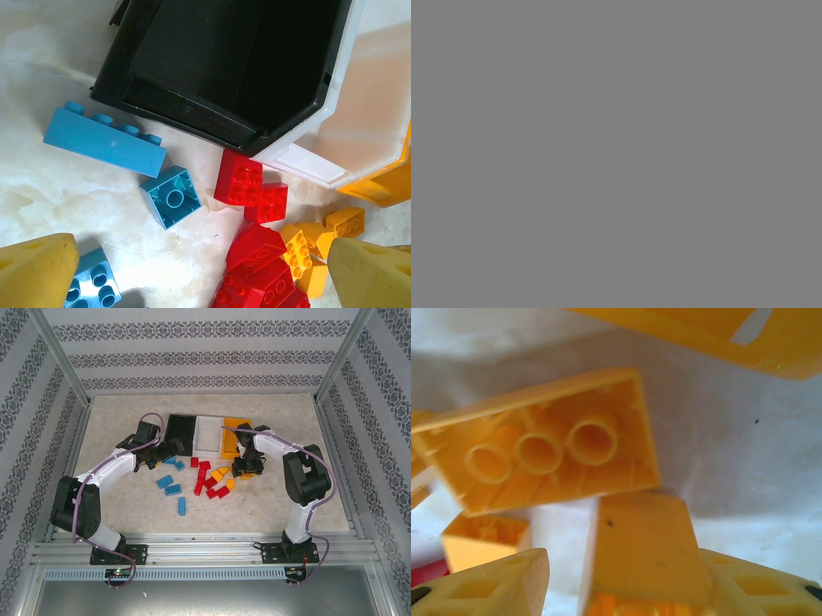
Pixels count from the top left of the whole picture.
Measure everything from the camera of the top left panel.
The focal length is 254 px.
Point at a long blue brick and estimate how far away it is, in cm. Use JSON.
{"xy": [103, 138], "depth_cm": 13.5}
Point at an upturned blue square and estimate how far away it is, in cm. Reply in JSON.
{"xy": [170, 197], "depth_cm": 17.6}
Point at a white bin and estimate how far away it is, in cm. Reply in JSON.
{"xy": [366, 96], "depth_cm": 25.3}
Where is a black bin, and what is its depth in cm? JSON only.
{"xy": [225, 58], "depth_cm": 20.3}
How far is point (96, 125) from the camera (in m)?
0.133
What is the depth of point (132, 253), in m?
0.185
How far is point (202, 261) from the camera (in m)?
0.219
